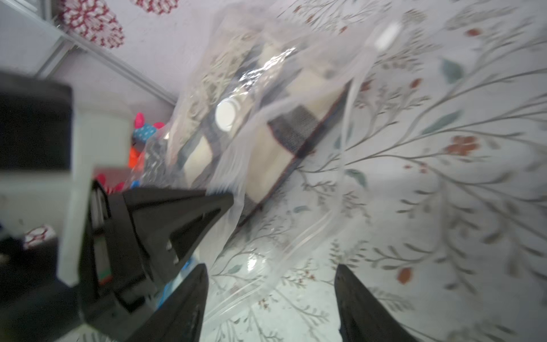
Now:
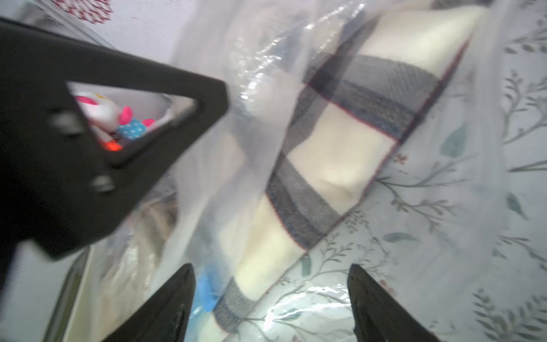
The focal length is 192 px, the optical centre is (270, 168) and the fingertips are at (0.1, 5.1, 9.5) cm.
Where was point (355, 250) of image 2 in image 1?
[276, 220]
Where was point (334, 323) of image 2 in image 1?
[258, 271]
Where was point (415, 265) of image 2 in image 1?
[306, 228]
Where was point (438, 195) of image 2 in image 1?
[327, 178]
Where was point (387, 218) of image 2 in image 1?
[297, 196]
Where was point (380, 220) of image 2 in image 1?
[293, 198]
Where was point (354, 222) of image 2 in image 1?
[279, 200]
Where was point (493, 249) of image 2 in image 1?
[346, 213]
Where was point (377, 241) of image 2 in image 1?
[289, 213]
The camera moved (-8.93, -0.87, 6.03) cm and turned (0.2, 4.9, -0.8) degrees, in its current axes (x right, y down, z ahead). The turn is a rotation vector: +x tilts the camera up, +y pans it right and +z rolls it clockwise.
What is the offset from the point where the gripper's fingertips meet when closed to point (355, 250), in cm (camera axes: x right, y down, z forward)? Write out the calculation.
Same point in image 1: (276, 220)
Lens distortion: small
With the camera's turn undone = (276, 220) rotated by (-0.2, -4.9, 0.8) degrees = (259, 221)
Shift in x = 259 - 355 = -96 px
Pixels from centre = 259 - 270 = -11 px
Depth = (focal length * move right - pixels from centre * move ahead) / shift = (192 * (-8.93) - (-11) * 6.03) / (-96) = (-1714.56 - (-66.33)) / (-96) = -1648.23 / (-96) = 17.2 cm
Right of the camera ≈ 7.6 cm
Down from the camera ≈ 6.9 cm
From the fingertips = (right, down, depth) - fingertips = (7.6, 6.9, 17.2) - (0.1, 5.1, 9.5) = (7.5, 1.8, 7.7) cm
Would the fingertips close on that exact spot? no
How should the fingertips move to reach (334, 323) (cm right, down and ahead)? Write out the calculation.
Same point in image 1: (258, 271)
Lens distortion: small
With the camera's turn undone = (258, 271) rotated by (-0.2, -4.9, 0.8) degrees = (240, 273)
Shift in x = 240 - 334 = -94 px
Pixels from centre = 240 - 270 = -30 px
Depth = (focal length * move right - pixels from centre * move ahead) / shift = (192 * (-8.93) - (-30) * 6.03) / (-94) = (-1714.56 - (-180.9)) / (-94) = -1533.66 / (-94) = 16.3 cm
Right of the camera ≈ 5.5 cm
Down from the camera ≈ 12.3 cm
From the fingertips = (right, down, depth) - fingertips = (5.5, 12.3, 16.3) - (0.1, 5.1, 9.5) = (5.4, 7.2, 6.8) cm
Would the fingertips close on that exact spot? no
